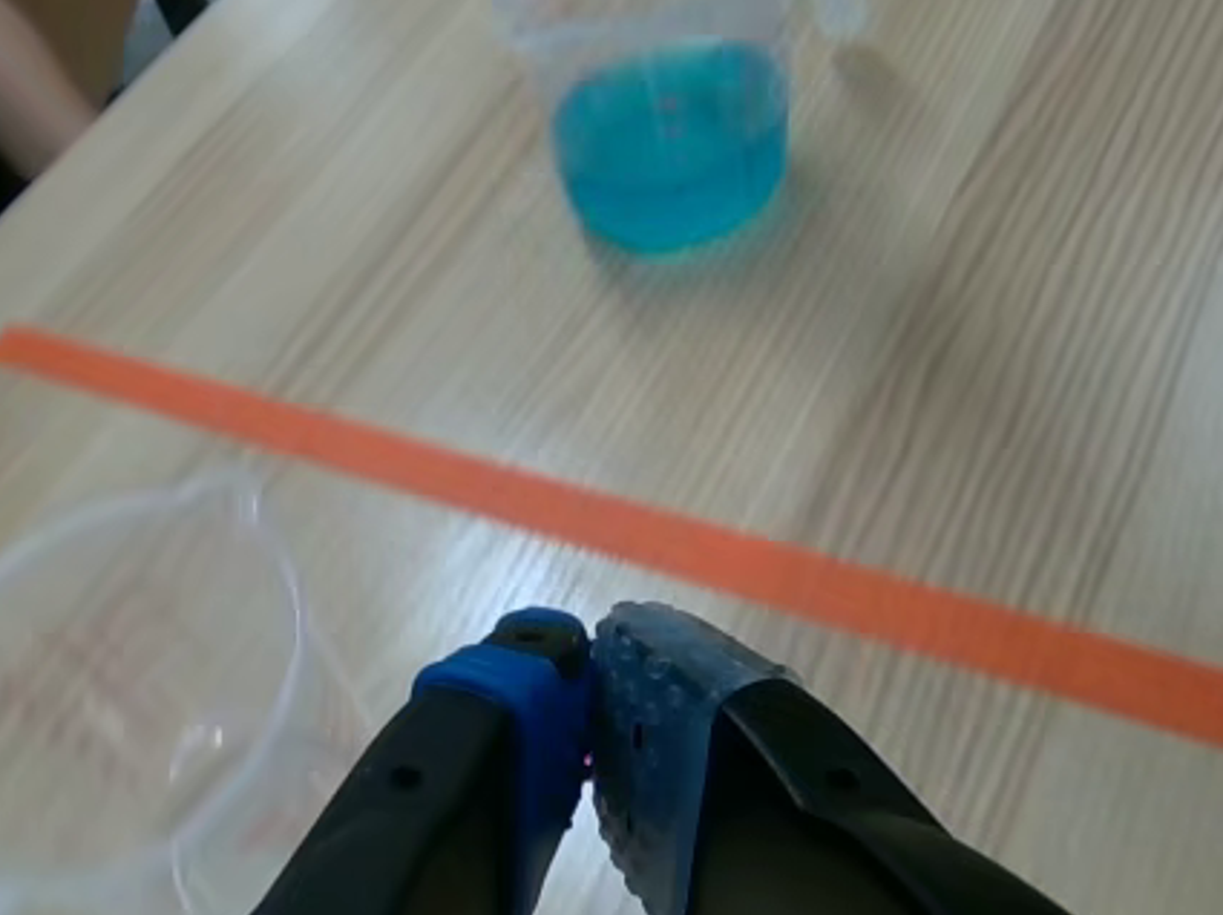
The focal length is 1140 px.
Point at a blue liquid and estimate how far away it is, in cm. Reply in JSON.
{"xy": [674, 133], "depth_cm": 33.5}
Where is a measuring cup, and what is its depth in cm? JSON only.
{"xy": [130, 723], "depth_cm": 33.2}
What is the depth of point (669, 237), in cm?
36.9
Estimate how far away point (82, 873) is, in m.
0.308
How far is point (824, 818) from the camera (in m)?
0.083
